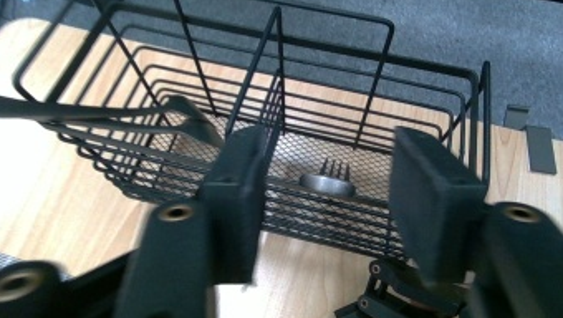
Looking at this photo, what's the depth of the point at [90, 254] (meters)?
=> about 0.271 meters
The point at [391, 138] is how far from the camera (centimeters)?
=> about 29.2 centimeters
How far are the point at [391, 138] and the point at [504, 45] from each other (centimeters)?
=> about 112.2 centimeters
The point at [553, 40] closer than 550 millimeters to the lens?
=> no
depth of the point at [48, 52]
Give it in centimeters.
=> about 36.0 centimeters
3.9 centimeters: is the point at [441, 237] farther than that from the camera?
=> yes
